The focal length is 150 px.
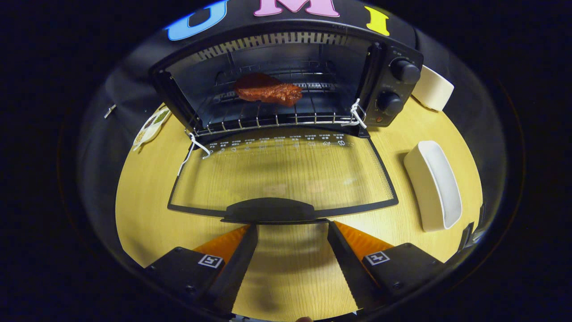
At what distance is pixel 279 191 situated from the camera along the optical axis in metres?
0.175

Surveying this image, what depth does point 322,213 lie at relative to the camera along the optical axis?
15.5 cm

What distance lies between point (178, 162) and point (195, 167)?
0.059 m

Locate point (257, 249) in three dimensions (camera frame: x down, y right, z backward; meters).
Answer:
(0.114, -0.039, -0.146)

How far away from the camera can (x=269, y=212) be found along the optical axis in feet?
0.510

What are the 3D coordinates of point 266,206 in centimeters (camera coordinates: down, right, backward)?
(5.2, -2.7, -16.0)

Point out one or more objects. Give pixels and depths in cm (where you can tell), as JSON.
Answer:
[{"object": "white oblong dish", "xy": [436, 185]}, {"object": "wire rack", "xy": [267, 113]}, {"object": "black door handle", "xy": [271, 209], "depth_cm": 15.7}, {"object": "black toaster oven", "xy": [286, 80]}, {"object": "pale wooden table", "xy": [147, 214]}]

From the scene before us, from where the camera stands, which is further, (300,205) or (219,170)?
(219,170)

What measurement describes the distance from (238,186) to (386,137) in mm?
253

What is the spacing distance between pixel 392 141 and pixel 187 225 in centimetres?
36.8

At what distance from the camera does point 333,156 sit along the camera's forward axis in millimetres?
191

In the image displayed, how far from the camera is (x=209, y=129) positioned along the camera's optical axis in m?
0.189

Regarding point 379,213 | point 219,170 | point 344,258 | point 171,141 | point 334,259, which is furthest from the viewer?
point 171,141

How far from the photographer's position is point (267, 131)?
0.708ft

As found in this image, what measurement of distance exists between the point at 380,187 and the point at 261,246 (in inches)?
6.87

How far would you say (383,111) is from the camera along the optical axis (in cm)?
15.5

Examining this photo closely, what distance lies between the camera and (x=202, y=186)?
18.8 cm

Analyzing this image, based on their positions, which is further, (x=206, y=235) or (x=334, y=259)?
(x=206, y=235)
